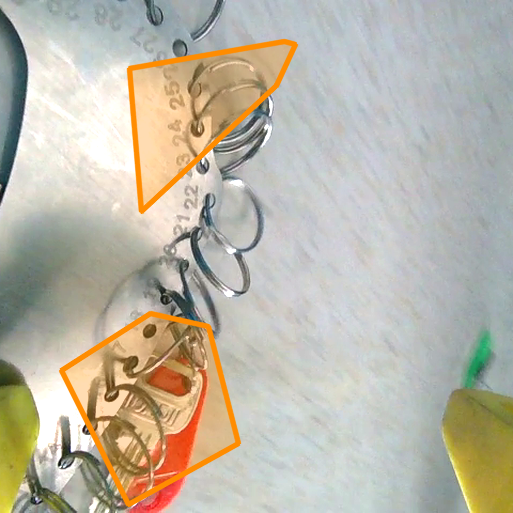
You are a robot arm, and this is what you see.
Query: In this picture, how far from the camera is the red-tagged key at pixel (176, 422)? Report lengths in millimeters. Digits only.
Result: 120
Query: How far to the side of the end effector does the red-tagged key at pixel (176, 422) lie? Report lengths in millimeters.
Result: left 17
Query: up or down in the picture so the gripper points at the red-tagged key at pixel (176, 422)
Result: down
